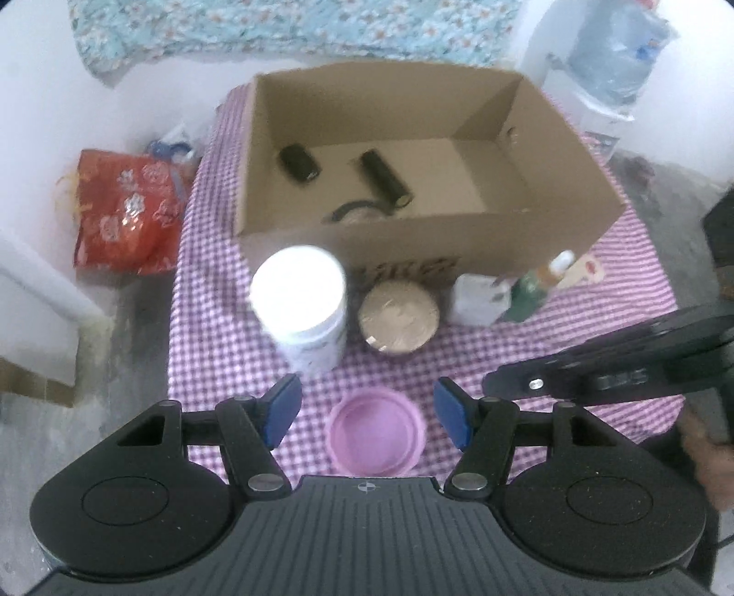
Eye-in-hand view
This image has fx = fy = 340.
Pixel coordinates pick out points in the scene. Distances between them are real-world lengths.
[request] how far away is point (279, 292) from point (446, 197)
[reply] I get 23.6 centimeters.
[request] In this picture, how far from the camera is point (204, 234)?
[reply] Approximately 30.7 centimeters.
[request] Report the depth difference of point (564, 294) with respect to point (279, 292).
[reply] 13.3 centimeters behind.
